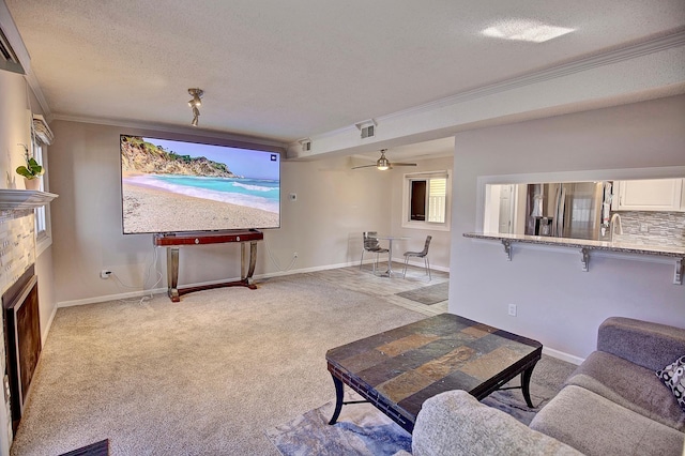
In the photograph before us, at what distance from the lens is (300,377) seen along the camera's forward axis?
257cm

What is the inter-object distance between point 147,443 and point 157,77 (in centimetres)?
267

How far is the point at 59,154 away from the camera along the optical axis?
13.2 ft

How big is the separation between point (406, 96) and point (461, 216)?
1.40m

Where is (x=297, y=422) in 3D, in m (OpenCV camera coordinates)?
(-0.28, 1.21, 2.05)

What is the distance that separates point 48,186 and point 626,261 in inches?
230

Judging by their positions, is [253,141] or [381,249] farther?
[381,249]

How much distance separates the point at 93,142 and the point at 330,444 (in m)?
4.56

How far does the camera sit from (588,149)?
8.72 feet

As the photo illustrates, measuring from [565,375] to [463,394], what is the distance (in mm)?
2138

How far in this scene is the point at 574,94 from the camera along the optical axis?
242cm

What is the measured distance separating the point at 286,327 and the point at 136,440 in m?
1.79

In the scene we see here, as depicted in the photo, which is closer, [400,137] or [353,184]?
[400,137]

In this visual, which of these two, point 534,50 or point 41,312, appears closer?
point 534,50

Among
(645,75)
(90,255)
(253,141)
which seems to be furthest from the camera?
(253,141)

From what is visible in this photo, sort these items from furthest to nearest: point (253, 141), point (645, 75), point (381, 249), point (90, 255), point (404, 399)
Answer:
point (381, 249)
point (253, 141)
point (90, 255)
point (645, 75)
point (404, 399)

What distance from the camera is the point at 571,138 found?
9.00 feet

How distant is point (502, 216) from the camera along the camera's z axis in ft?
12.1

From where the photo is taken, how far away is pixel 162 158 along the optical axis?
14.4ft

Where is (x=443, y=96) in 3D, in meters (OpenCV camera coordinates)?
(0.96, -1.24, 3.12)

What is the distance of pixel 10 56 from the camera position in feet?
6.21

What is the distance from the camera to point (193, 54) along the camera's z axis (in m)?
2.31

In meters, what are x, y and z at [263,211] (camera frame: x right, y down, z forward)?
(-1.27, -0.27, 5.34)
